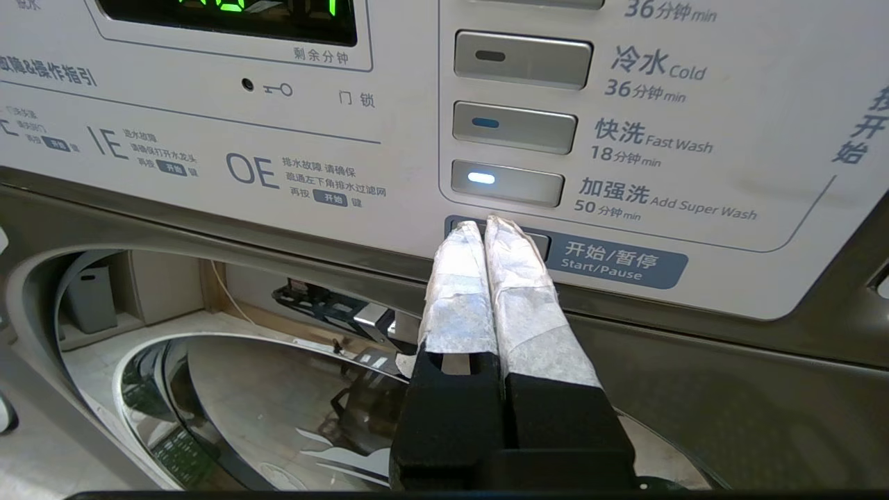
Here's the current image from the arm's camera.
A ruler laid along the Add Super Wash button would read about 3.1cm.
